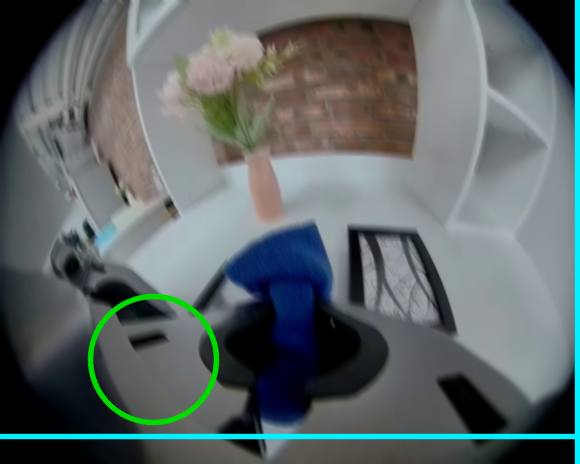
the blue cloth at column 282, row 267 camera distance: 3.5 inches
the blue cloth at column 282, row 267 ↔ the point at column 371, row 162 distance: 16.3 inches
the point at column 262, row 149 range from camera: 7.5 inches
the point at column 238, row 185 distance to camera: 19.7 inches
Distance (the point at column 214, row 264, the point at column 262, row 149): 7.5 inches
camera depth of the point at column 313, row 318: 3.2 inches
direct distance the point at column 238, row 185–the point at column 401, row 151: 23.7 inches
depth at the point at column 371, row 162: 13.8 inches
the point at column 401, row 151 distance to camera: 14.1 inches
